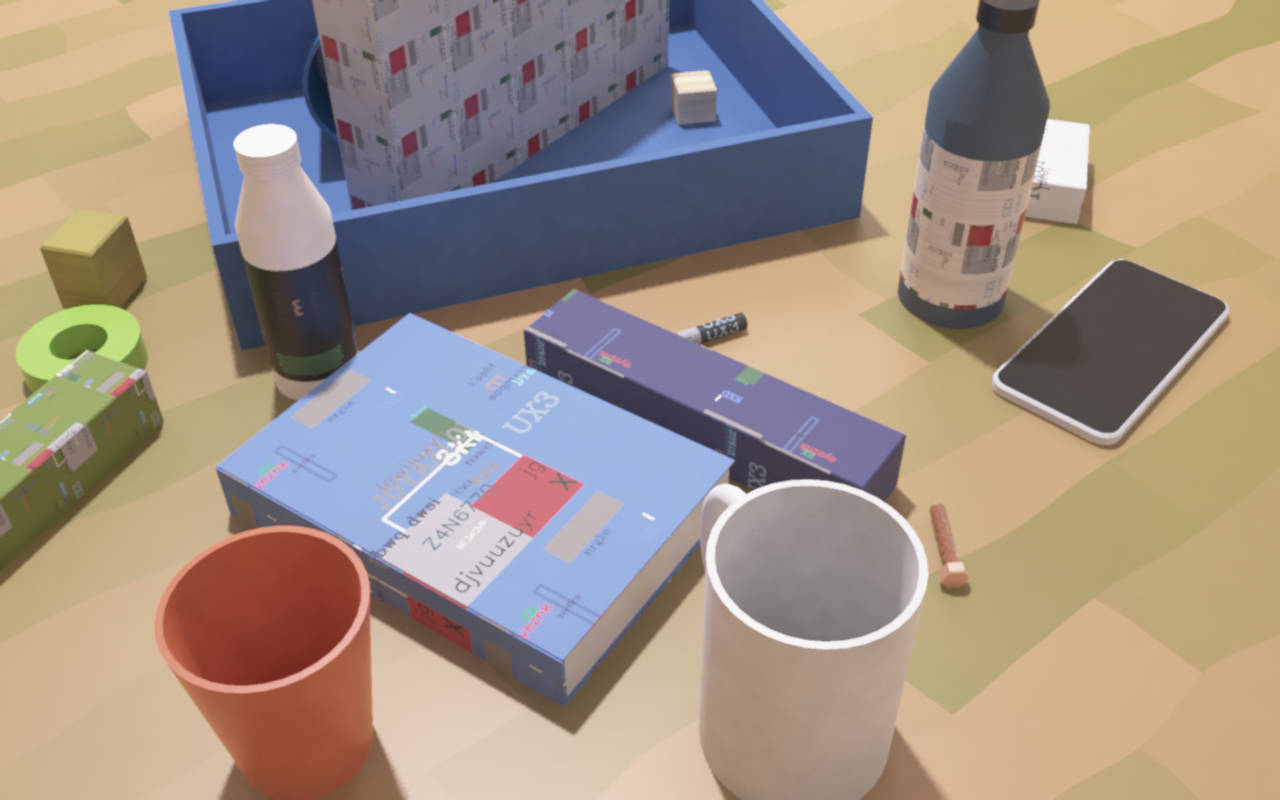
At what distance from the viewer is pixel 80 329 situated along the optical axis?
2.452 ft

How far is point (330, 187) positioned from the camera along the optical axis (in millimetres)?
878

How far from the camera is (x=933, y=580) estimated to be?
0.627 metres

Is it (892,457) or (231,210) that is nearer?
(892,457)

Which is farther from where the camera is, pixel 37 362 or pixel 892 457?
pixel 37 362

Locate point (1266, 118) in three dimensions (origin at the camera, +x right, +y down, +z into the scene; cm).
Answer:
(45.6, -20.5, 94.4)

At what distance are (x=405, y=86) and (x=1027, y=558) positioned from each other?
444 mm

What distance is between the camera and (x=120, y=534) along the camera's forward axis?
65.2 centimetres

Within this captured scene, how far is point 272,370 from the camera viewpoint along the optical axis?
726mm

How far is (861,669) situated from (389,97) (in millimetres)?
464

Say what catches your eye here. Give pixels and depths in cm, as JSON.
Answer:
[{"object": "bolt", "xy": [947, 550], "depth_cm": 62.9}, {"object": "mug", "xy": [807, 590], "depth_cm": 56.0}]

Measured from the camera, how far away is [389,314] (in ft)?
2.544

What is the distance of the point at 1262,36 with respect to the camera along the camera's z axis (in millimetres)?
1038

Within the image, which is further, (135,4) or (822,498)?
(135,4)

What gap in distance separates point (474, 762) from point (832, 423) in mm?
242

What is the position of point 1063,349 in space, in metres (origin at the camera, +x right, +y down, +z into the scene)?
(0.242, -0.029, 0.741)

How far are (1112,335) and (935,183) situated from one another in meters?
0.142

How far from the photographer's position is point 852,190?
0.836 meters
